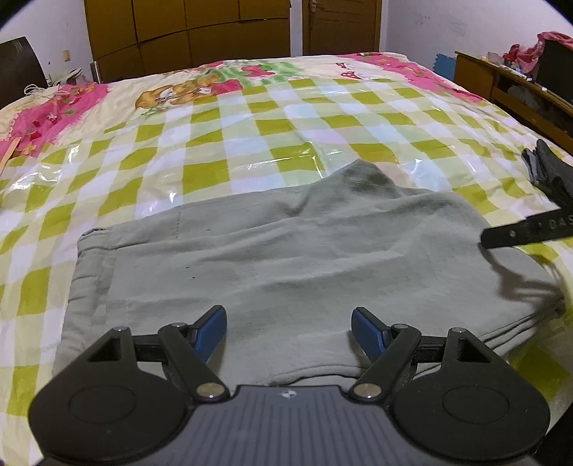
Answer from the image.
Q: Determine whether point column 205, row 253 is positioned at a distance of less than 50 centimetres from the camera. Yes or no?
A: Yes.
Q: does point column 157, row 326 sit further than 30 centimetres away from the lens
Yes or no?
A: No.
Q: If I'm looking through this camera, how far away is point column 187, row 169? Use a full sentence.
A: The distance between the camera and point column 187, row 169 comes out to 30.1 centimetres.
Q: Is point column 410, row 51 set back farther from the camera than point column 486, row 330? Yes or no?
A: Yes.
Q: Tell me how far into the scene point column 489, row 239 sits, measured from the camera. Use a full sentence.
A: The camera sees point column 489, row 239 at a depth of 18.1 centimetres.
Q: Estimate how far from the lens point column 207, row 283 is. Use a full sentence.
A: Measured from the camera, point column 207, row 283 is 17.9 centimetres away.
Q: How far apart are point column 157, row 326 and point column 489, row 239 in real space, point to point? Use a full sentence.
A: The segment joining point column 157, row 326 and point column 489, row 239 has a length of 26.6 centimetres.
